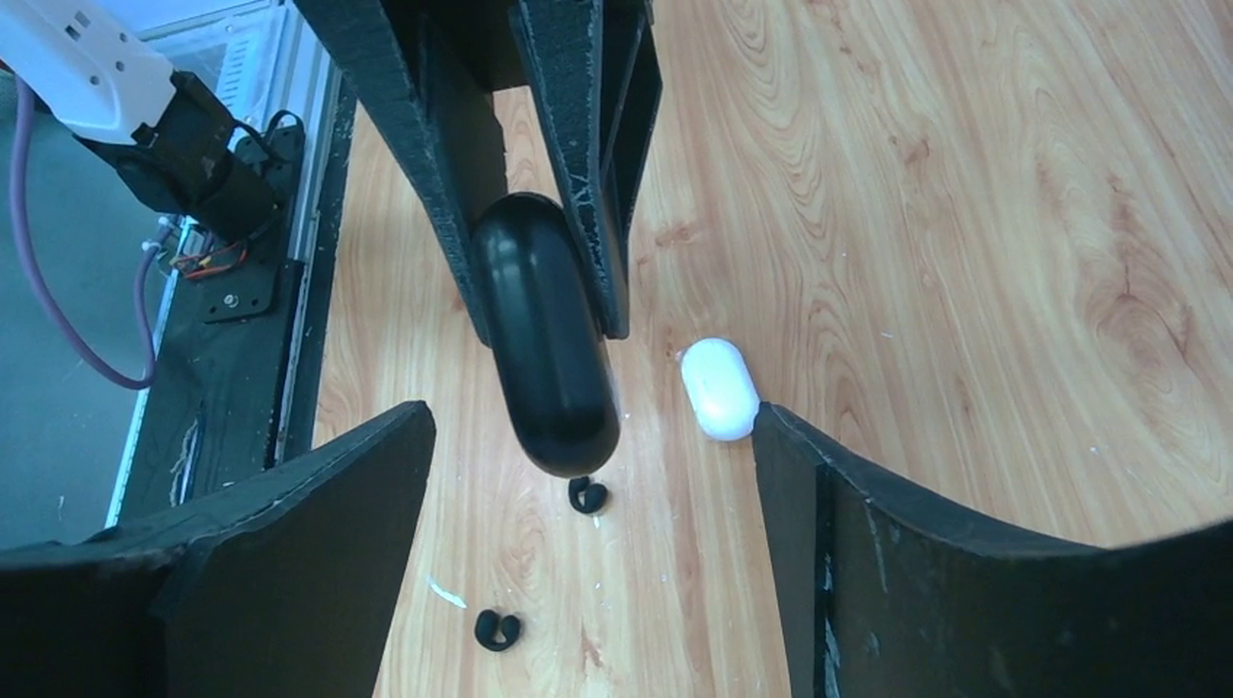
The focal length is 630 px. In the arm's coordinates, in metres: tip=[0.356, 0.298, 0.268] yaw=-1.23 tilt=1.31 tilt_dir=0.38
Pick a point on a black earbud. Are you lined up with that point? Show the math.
Black earbud: at (588, 505)
Where the gripper would land if it went straight down: (585, 420)
Offset right in the image ≈ -0.052 m
Offset up in the image ≈ 0.025 m (as if seen from straight overhead; perspective puts the point's pixel below the landing spot)
Image right, in the arm's axes = (cos(yaw), sin(yaw)) = (cos(-1.23), sin(-1.23)) = (0.334, -0.942)
Image up, in the arm's axes = (-sin(yaw), cos(yaw)) = (0.942, 0.334)
Move = offset right · image right + offset up · image up = -0.052 · (0.334, -0.942) + 0.025 · (0.942, 0.334) = (0.006, 0.057) m
New position = tip + move = (0.356, 0.298) + (0.006, 0.057) = (0.362, 0.355) m
Distance to move = √(0.006² + 0.057²) = 0.057 m
Lined up (within 0.02 m)? 0.057 ≥ 0.02, so no
